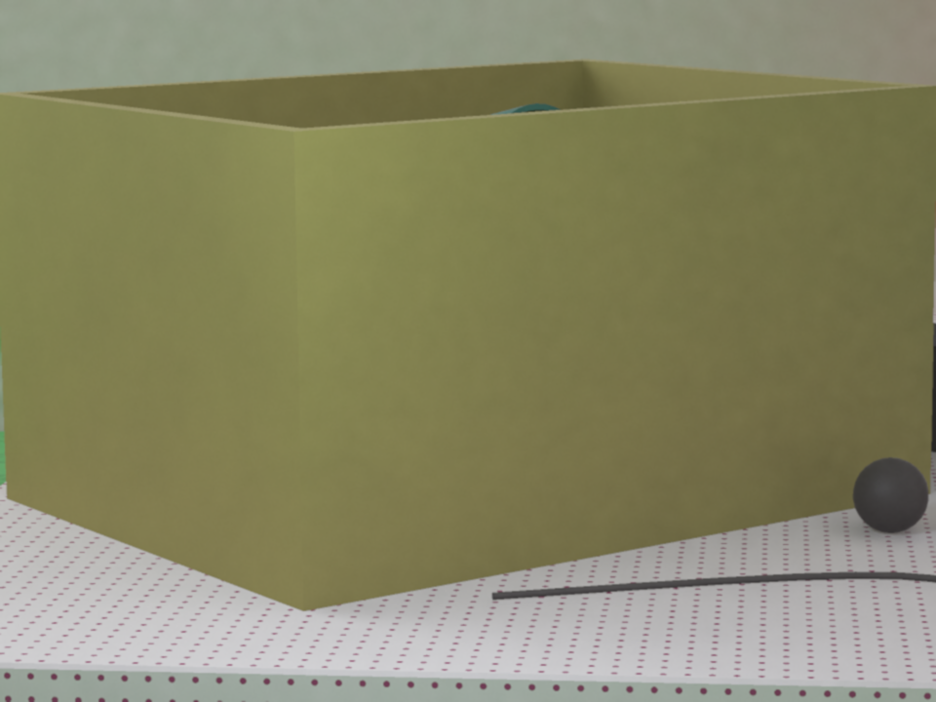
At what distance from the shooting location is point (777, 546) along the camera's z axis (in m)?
1.405

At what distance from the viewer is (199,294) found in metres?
1.336

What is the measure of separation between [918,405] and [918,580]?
19.2cm

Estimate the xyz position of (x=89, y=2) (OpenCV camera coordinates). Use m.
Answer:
(-0.702, -0.646, 5.219)

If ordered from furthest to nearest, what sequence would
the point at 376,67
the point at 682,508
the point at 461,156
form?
1. the point at 376,67
2. the point at 682,508
3. the point at 461,156

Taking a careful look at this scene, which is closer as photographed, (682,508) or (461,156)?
(461,156)

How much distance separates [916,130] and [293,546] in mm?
420

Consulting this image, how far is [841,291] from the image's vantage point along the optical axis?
1461 mm

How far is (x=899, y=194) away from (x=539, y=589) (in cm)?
31.9

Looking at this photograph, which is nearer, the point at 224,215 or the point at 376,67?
the point at 224,215

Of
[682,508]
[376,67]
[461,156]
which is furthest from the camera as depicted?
[376,67]

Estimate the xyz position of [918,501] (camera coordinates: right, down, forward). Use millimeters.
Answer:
(227, 76, 1415)

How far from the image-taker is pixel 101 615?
1.285m

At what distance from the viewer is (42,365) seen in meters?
1.478

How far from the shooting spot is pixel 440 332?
4.310 ft

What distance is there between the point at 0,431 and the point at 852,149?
3949 mm

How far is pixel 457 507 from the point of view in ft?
4.373

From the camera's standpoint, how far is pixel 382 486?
51.41 inches

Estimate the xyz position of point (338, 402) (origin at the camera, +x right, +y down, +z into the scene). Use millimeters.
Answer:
(-59, 23, 1285)

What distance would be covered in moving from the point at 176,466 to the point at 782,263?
1.064 feet

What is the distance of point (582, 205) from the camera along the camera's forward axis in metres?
1.353

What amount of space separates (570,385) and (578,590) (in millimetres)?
107

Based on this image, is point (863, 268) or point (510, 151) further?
point (863, 268)
